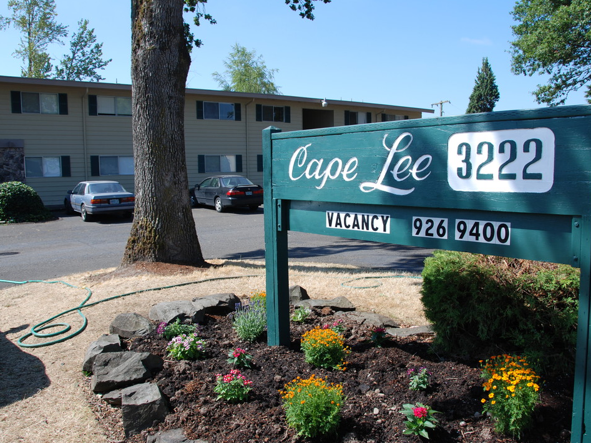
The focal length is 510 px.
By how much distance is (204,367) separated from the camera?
421 cm

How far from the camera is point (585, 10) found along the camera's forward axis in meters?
16.8

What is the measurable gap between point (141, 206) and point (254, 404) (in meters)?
5.61

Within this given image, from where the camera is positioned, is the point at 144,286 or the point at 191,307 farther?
the point at 144,286

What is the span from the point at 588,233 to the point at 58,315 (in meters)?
5.48

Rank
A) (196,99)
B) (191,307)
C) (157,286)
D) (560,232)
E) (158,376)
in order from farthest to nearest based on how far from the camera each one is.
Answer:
(196,99) → (157,286) → (191,307) → (158,376) → (560,232)

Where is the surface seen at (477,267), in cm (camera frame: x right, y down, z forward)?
(145, 37, 401)

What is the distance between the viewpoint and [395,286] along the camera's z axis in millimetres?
7001

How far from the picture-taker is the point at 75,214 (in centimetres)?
2042

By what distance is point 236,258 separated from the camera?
35.3 ft

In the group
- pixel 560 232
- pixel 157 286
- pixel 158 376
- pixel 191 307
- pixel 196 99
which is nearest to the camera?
pixel 560 232

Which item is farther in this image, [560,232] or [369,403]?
[369,403]

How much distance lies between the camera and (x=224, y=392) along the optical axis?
3.58m

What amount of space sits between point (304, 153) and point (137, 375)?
7.31ft

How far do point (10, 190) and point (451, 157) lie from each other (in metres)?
18.8

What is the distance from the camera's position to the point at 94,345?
4.61 m

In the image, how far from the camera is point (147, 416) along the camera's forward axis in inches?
137

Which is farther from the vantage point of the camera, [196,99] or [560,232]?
[196,99]

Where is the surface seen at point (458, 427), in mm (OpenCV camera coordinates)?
(997, 1261, 3073)

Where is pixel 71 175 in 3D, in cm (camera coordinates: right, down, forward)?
(-972, -202, 2209)

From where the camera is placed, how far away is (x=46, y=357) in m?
4.84

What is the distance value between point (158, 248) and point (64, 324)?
2893 millimetres

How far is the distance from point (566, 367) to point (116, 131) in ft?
73.8
